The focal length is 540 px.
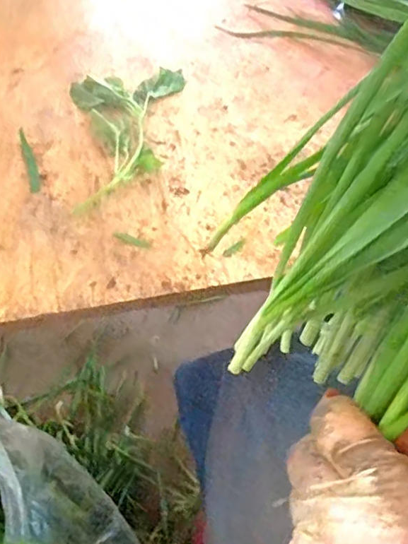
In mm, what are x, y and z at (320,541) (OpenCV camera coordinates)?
(36, 84, 168)

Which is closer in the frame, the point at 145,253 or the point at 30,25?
the point at 145,253

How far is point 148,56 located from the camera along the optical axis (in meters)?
0.548

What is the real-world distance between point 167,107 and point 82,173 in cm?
11.2

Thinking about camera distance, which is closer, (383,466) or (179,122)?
(383,466)

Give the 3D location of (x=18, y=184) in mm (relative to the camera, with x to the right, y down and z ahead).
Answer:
(-145, -69, 418)

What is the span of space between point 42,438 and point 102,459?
1.125 feet

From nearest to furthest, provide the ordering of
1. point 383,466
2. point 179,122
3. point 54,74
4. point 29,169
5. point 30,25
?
point 383,466, point 29,169, point 179,122, point 54,74, point 30,25

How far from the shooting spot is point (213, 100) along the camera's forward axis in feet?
1.630

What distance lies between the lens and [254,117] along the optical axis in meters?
0.478

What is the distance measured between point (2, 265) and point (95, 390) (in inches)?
20.68

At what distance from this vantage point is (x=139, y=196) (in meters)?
0.413

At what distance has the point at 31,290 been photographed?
351 mm

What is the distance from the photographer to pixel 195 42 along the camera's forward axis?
21.75 inches

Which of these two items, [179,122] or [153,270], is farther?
[179,122]

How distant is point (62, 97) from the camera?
492 mm

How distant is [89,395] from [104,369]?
47mm

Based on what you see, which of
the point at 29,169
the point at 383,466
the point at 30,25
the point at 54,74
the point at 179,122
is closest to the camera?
the point at 383,466

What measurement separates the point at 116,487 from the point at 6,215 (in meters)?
0.475

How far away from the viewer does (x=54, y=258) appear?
370 mm

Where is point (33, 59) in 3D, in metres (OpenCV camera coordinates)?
(-0.171, -0.213, 0.540)

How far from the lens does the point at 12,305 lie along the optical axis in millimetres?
343

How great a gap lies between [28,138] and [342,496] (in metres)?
0.387
